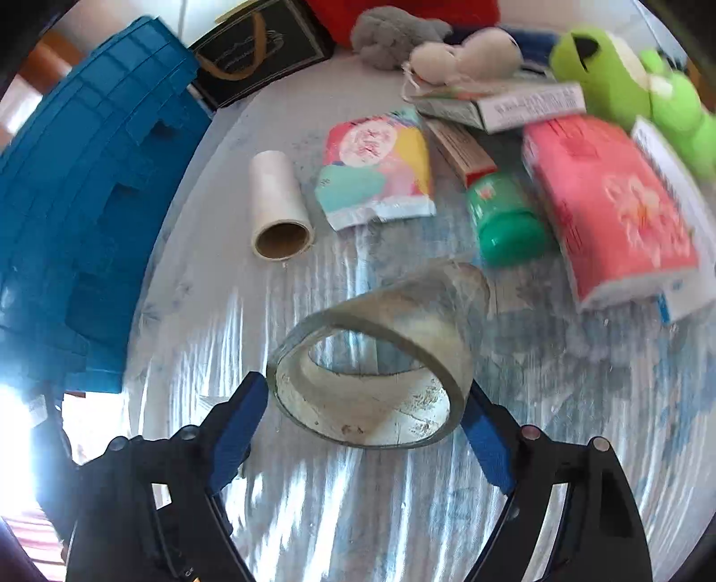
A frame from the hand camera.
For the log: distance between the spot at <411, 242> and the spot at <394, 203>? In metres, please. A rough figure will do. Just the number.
0.04
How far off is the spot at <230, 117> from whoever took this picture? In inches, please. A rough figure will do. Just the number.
16
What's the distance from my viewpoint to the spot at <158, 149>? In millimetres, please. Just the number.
272
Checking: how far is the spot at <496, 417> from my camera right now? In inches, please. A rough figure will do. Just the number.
3
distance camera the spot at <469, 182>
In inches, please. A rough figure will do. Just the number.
7
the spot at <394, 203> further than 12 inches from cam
nope
